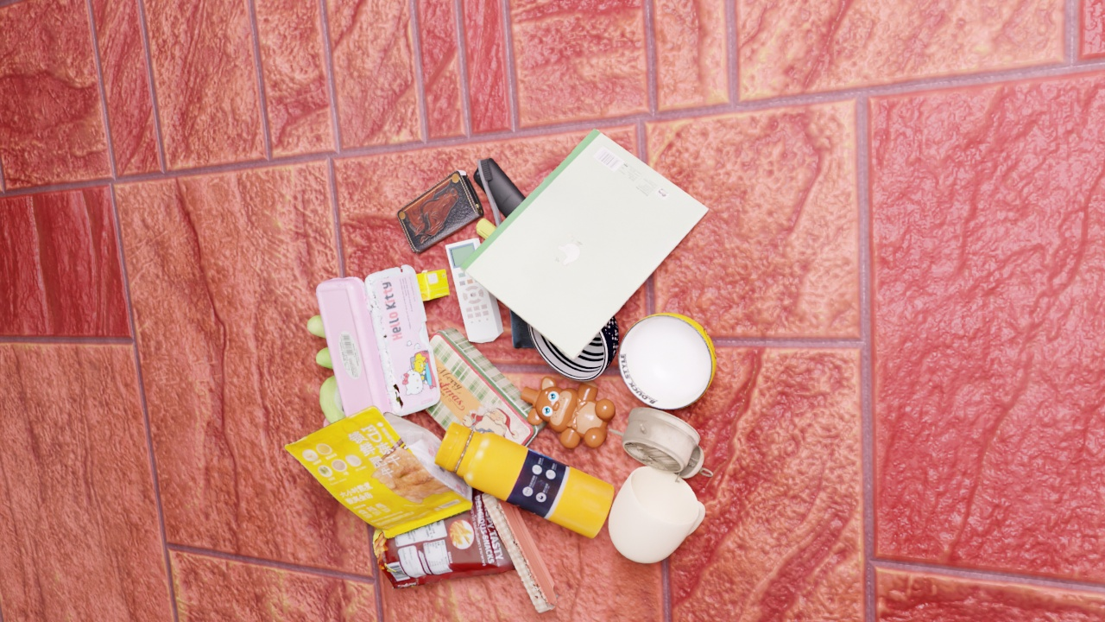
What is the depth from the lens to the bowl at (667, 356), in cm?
97.4
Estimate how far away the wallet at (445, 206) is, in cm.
111.0
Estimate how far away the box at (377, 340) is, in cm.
106.6
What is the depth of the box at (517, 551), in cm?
111.1
